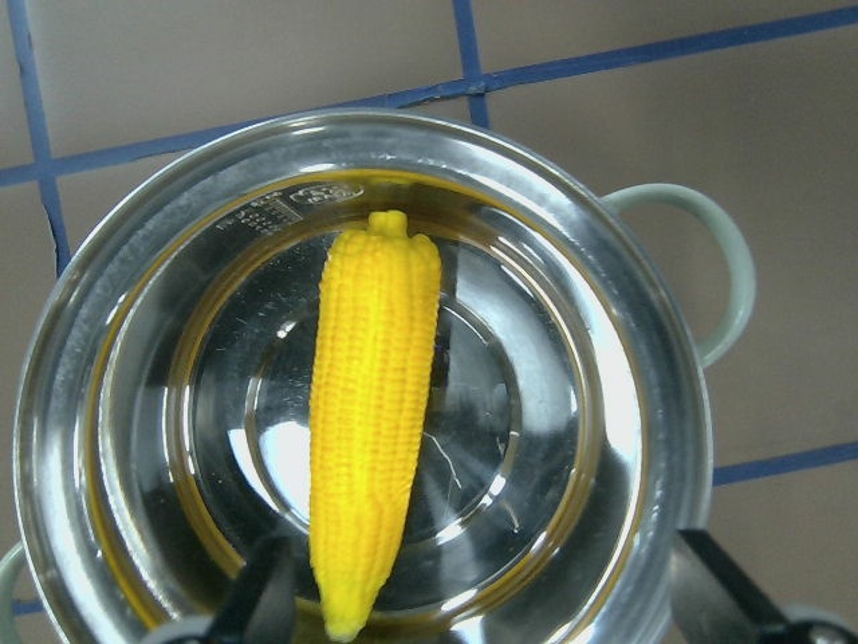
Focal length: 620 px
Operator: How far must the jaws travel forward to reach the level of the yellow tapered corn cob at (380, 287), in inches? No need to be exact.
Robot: 4 inches ahead.
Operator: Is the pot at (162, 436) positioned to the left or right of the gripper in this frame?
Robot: I'm going with left.
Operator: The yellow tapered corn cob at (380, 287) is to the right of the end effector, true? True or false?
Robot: false
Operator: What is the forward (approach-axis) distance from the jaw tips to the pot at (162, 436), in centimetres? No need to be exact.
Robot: 11 centimetres ahead.
